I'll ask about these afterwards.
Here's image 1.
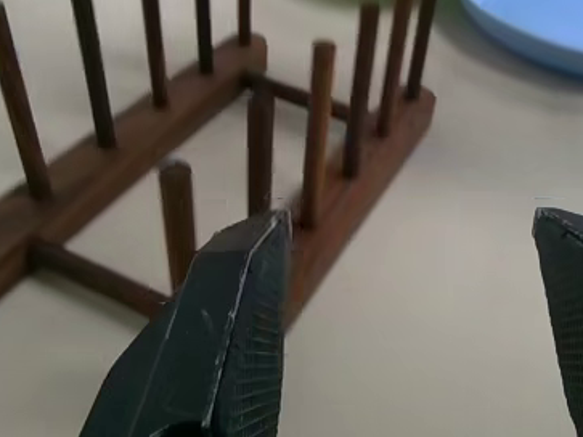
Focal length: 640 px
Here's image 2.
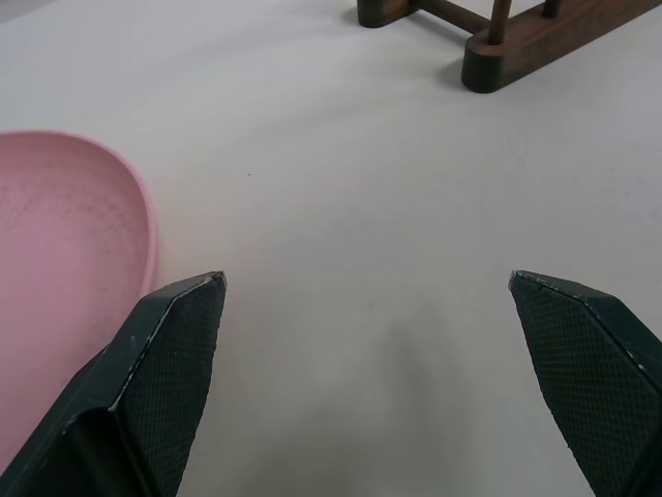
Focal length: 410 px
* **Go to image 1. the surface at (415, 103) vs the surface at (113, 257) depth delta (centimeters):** 6.8
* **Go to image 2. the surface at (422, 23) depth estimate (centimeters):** 25.5
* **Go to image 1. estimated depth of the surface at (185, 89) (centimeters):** 32.2
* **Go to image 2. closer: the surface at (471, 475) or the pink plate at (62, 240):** surface at (471, 475)
